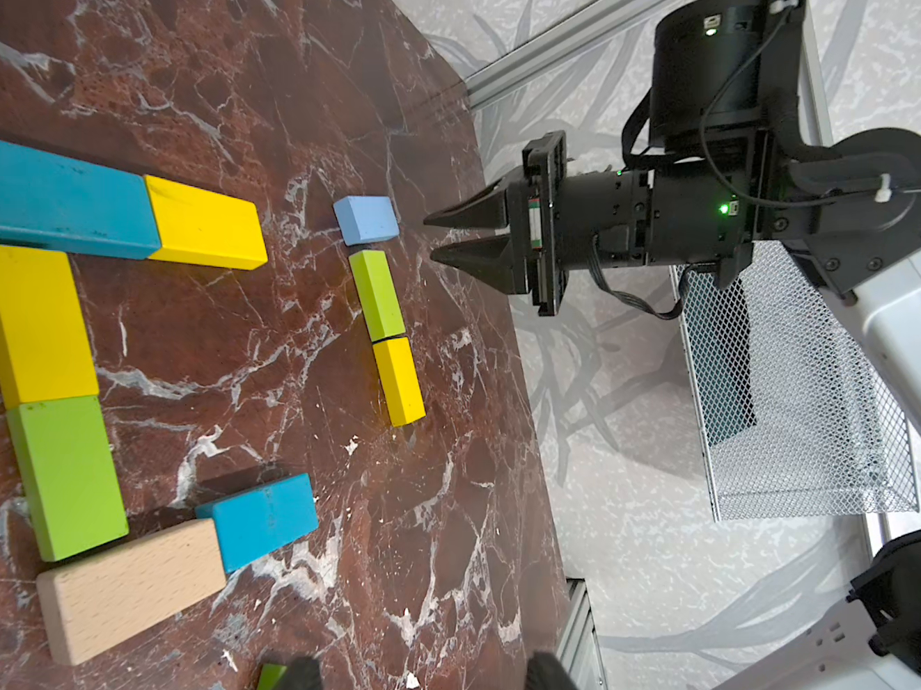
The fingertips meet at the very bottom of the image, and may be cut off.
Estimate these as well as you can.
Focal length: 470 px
Prompt: What is the vertical displacement of the yellow block located at (x=207, y=222) from the gripper axis in the gripper's own frame? In mm, please.
Response: 63 millimetres up

Prompt: relative position of the green block located at (x=58, y=430) wrt fingertips in gripper coords
In mm, please.
Response: 125 millimetres left, 11 millimetres up, 78 millimetres forward

Prompt: The plain wooden block located at (x=104, y=596) sideways from the fingers: how far? In mm, please.
Response: 111 millimetres left

